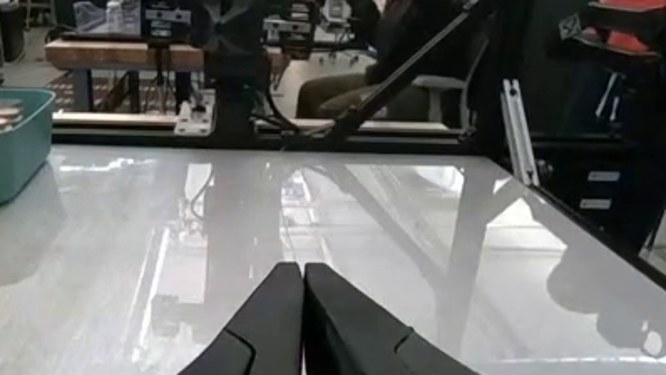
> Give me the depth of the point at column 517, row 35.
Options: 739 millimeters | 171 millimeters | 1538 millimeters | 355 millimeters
739 millimeters
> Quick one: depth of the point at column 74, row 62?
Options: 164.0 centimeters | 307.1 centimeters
164.0 centimeters
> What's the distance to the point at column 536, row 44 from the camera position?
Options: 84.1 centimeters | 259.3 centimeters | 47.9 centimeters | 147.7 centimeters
84.1 centimeters
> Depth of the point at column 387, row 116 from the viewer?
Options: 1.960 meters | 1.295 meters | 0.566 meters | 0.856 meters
0.856 meters
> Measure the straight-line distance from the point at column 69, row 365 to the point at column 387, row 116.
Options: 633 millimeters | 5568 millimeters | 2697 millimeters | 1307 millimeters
633 millimeters
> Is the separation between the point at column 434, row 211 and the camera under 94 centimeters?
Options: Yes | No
Yes
